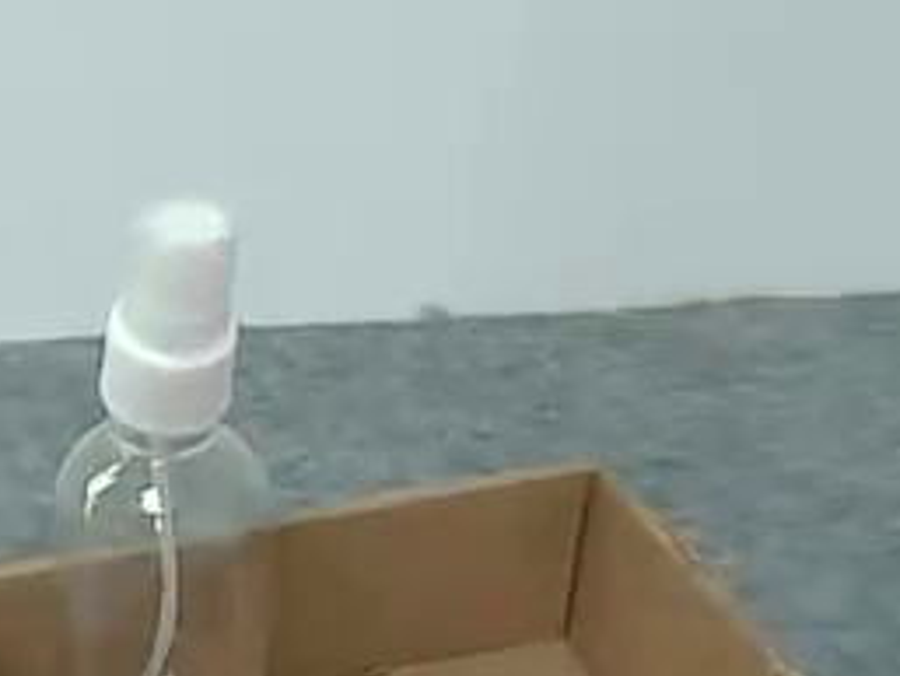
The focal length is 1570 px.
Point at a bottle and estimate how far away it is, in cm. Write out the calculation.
Location: (162, 488)
Edge pixels: (56, 490), (266, 484)
Size in the image = √((266 - 56)² + (490 - 484)²) = 210 px
Actual size ≈ 3.9 cm
Depth = focal length · actual size / size in the image = 1570 · 3.9 / 210 = 29.2 cm
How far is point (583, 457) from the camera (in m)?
0.492
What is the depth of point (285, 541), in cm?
35.4
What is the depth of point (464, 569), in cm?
38.4
